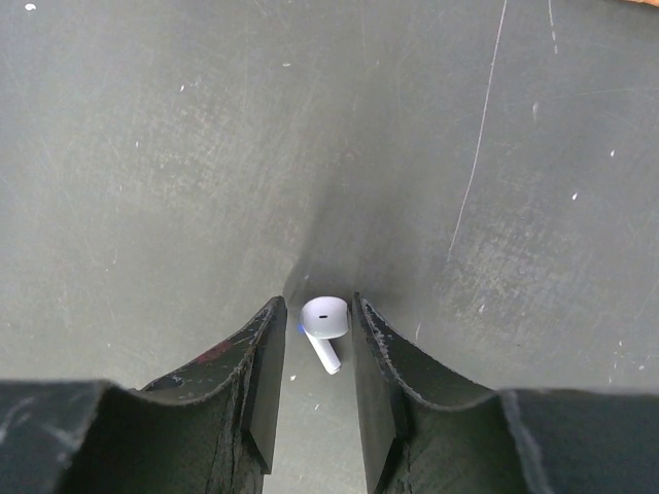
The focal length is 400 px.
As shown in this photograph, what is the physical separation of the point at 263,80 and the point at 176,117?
35mm

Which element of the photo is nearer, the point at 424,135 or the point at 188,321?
the point at 424,135

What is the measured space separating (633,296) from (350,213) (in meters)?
0.100

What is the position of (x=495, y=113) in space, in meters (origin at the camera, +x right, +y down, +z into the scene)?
(0.053, -0.044, 0.128)

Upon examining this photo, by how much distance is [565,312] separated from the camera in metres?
0.140

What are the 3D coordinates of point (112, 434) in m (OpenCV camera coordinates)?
(-0.018, 0.015, 0.033)

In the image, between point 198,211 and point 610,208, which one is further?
point 198,211

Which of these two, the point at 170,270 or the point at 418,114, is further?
the point at 170,270

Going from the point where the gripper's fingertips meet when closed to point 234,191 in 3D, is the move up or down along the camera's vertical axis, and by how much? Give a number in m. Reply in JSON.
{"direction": "up", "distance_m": 0.042}

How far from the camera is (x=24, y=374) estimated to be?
18.6 cm

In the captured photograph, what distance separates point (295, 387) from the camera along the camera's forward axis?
0.164 m

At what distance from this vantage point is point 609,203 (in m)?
0.129

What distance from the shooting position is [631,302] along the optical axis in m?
0.135

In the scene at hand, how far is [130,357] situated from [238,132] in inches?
4.27

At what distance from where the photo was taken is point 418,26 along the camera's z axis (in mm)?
126

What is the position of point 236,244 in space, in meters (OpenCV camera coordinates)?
(-0.035, -0.002, 0.154)

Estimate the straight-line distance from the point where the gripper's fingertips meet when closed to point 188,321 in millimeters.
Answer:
57

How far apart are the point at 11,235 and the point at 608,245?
23.0 cm

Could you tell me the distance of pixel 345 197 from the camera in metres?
0.143

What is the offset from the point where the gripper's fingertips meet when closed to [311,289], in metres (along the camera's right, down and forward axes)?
(-0.003, -0.005, 0.004)

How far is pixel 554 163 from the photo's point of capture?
129 millimetres

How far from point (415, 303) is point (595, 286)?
2.39 inches

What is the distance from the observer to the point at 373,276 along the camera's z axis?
0.148 metres

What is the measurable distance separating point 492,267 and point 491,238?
10 millimetres

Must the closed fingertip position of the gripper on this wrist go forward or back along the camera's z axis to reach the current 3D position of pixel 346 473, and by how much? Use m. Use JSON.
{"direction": "forward", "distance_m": 0.022}
